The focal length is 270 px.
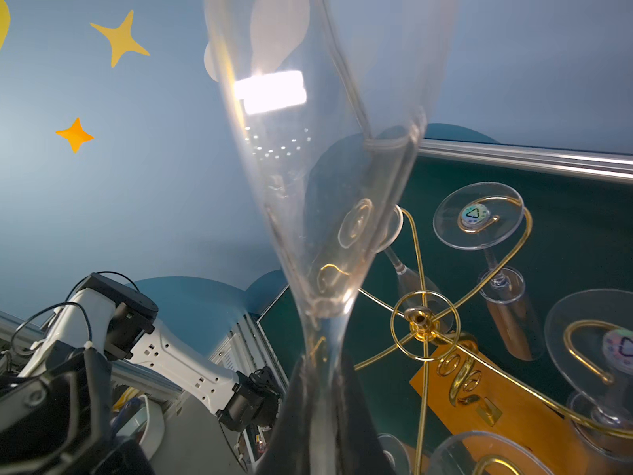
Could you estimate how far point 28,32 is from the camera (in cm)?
46.0

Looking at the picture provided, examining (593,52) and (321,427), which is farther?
(593,52)

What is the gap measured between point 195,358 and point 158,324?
3.56 inches

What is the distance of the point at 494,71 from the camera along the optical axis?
50.9 cm

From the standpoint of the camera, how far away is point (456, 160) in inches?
29.92

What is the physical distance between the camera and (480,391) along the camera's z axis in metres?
0.433

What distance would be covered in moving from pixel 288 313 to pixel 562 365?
2.240 feet

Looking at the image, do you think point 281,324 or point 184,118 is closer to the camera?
point 184,118

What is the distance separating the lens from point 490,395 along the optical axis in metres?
0.424

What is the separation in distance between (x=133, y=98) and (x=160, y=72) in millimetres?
81

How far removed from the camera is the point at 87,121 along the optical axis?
543mm

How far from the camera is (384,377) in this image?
54.2 cm

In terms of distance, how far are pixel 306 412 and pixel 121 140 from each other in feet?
2.340

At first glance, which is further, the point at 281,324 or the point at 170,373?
the point at 281,324

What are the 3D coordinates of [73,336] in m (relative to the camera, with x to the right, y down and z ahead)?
(-0.285, 0.107, 0.321)

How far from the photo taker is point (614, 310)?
0.163 metres

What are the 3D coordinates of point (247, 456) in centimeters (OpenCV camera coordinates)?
(-14.9, 43.8, 60.8)

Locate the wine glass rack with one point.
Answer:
(421,319)
